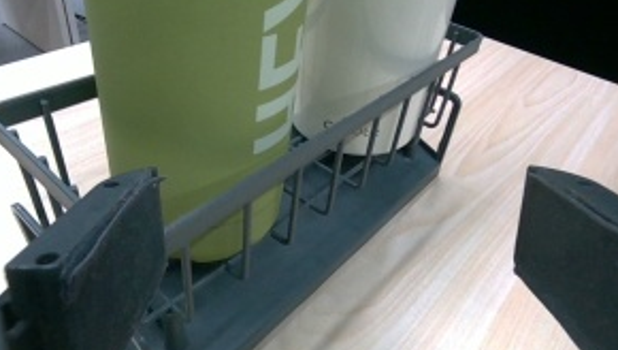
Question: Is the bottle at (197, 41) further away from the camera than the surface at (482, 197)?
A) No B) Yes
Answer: A

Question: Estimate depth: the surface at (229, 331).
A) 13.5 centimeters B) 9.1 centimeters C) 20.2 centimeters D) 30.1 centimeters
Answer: C

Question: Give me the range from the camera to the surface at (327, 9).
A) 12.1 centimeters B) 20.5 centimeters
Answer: B

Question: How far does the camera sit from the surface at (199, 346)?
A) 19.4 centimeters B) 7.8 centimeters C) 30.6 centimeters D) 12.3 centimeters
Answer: A

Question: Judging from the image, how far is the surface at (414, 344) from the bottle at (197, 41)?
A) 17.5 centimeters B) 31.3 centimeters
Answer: A

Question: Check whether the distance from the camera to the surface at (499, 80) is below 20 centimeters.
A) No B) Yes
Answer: A

